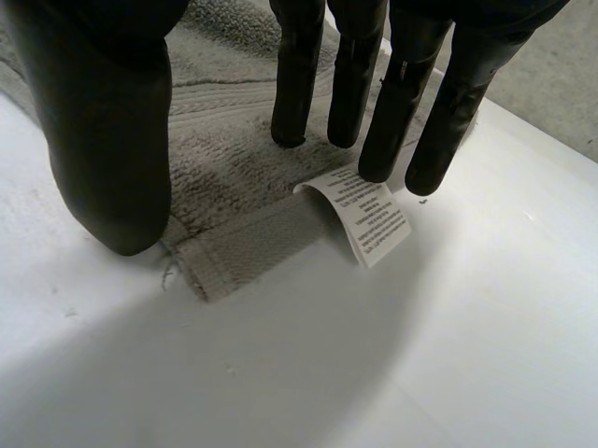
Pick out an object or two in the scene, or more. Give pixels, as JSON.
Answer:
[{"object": "white care label", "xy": [369, 217]}]

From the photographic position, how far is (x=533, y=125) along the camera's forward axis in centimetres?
51.0

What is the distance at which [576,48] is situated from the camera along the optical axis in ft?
1.51

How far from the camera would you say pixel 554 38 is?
1.537 feet

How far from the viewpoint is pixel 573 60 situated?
0.46 meters

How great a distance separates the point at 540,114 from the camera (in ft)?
1.65

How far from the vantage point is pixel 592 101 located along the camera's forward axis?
0.47 metres

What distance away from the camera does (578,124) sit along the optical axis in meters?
0.48

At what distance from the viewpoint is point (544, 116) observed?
1.640 feet
